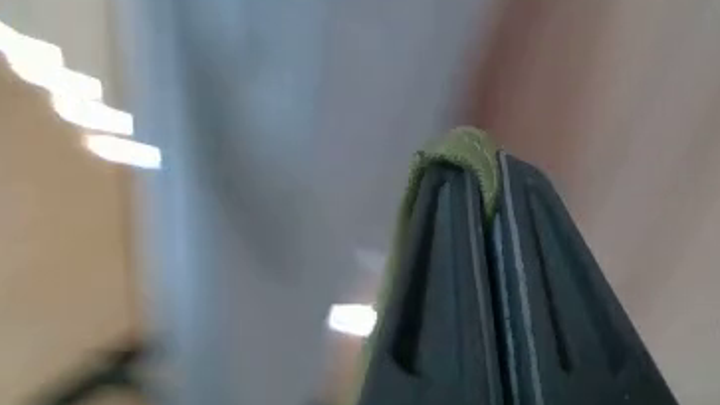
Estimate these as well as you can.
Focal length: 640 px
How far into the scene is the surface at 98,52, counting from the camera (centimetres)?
I'd estimate 105.7 cm.

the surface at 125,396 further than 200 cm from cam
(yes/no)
No

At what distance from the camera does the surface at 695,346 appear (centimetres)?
Somewhere near 69.5 cm.

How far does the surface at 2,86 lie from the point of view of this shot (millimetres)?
It's 1374 mm away.

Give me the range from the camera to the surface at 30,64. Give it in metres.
The depth is 1.203 m.

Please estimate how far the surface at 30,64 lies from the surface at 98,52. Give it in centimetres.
It comes to 22.5 cm.

